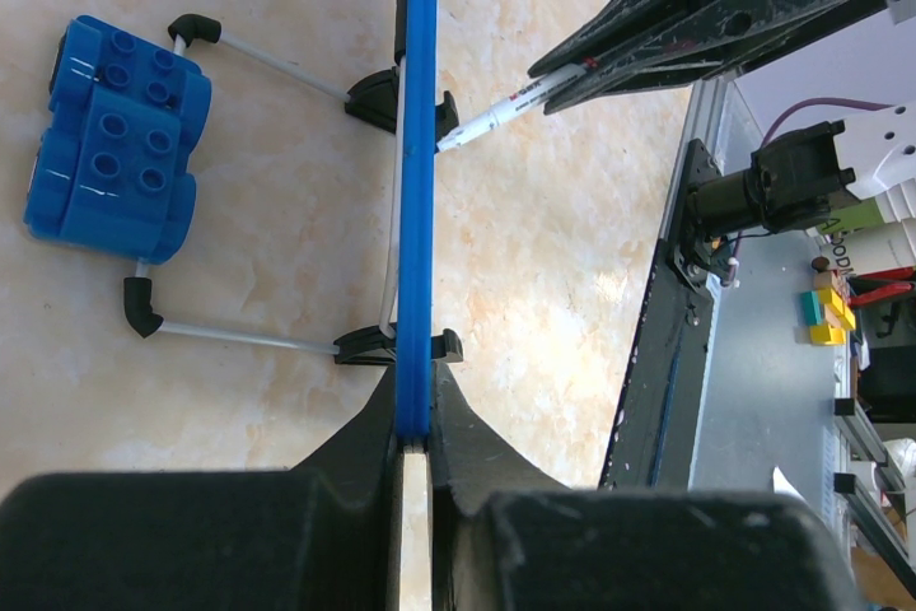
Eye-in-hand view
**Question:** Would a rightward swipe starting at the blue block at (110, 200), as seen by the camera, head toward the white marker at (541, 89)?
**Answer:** yes

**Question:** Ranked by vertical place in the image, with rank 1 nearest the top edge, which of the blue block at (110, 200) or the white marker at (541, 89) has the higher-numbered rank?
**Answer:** the blue block

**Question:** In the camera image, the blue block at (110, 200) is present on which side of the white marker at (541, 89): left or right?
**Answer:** left

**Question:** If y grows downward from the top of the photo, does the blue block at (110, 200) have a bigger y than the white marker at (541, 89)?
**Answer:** yes

